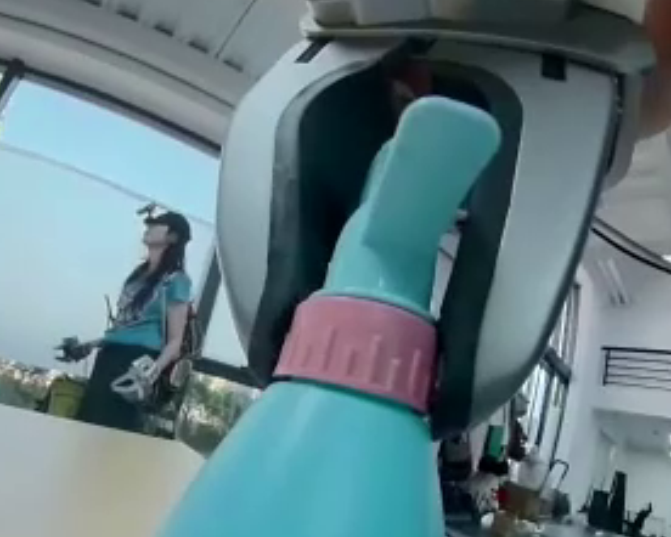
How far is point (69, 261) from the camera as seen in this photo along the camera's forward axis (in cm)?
174.2

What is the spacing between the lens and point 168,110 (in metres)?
2.15

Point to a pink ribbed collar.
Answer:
(353, 348)

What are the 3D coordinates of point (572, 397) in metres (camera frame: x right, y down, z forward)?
(4.393, 1.992, 6.138)

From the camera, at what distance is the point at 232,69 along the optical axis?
2175 millimetres

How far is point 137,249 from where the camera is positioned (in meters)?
2.02

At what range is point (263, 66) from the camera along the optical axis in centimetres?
215.2

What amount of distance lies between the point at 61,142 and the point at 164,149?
2.032ft

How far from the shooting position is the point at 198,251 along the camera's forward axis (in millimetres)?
2268

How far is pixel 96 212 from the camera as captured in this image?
190.1 cm

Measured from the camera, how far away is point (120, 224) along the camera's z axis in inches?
77.92

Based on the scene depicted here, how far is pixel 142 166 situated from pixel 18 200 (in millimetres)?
754

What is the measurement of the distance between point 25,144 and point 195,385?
175.7cm

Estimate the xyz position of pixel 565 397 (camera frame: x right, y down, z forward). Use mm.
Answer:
(4256, 2008, 6165)
